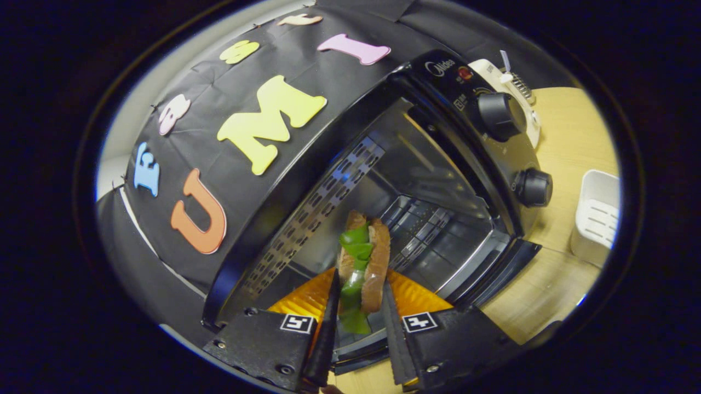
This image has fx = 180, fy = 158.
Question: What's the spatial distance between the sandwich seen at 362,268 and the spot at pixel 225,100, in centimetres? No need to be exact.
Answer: It comes to 78 centimetres.

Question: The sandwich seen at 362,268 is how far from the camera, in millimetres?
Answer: It's about 111 millimetres away.

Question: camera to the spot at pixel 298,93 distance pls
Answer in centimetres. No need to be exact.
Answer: Roughly 48 centimetres.

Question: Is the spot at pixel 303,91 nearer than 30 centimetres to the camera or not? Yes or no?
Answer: no

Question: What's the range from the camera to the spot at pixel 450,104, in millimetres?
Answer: The depth is 67 millimetres.

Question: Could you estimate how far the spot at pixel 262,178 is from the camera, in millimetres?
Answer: Roughly 512 millimetres.

